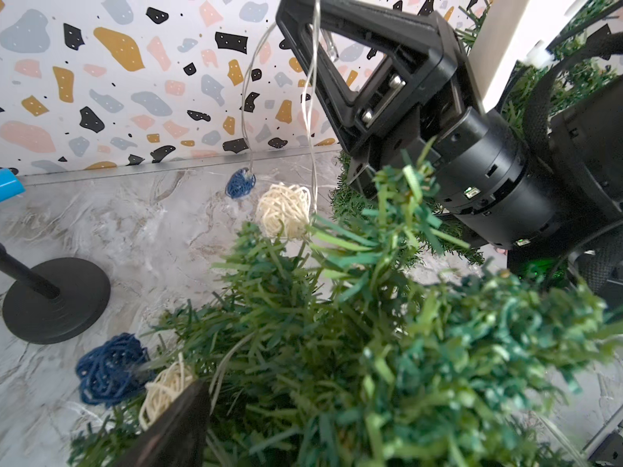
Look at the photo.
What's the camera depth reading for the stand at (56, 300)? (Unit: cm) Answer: About 34.2 centimeters.
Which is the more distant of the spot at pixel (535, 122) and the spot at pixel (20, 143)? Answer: The spot at pixel (20, 143).
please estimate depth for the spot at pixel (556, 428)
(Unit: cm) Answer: About 43.3 centimeters.
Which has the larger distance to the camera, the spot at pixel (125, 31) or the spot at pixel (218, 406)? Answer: The spot at pixel (125, 31).
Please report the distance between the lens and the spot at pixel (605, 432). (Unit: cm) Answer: About 45.9 centimeters.
